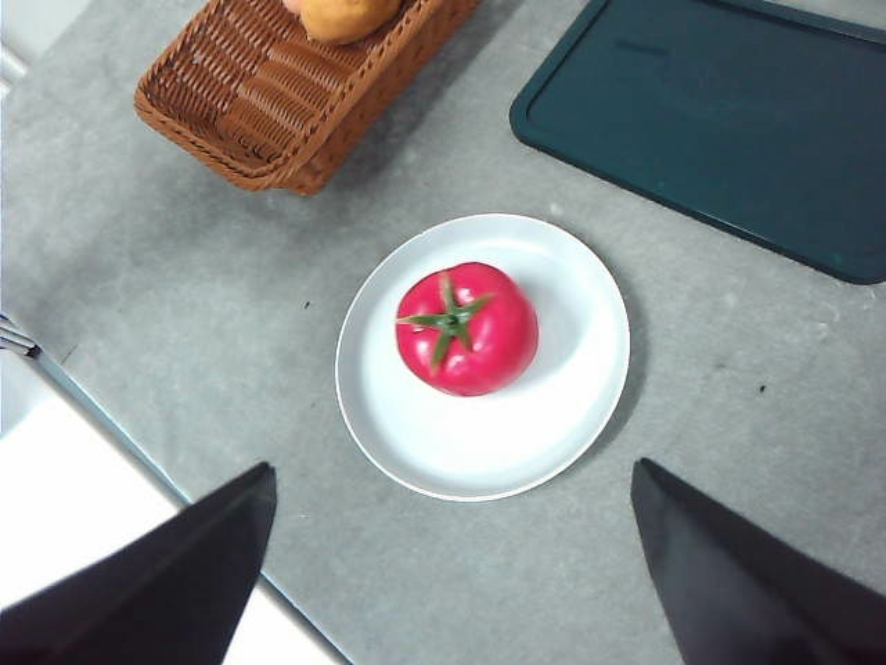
Give your best guess for how wide the plate is. Answer in cm.

Just about 18.5 cm.

how far between the tomato located at (465, 329) and the plate located at (554, 416)
Answer in cm.

Close to 7.6 cm.

